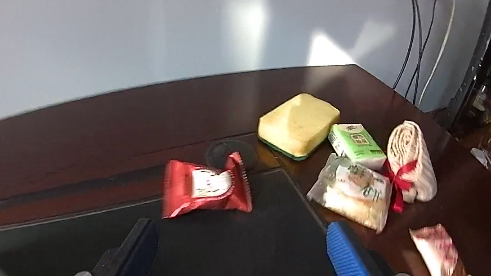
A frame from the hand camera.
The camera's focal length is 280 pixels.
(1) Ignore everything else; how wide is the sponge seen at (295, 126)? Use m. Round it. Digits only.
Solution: 0.07
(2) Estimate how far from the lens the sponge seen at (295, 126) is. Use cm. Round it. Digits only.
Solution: 32
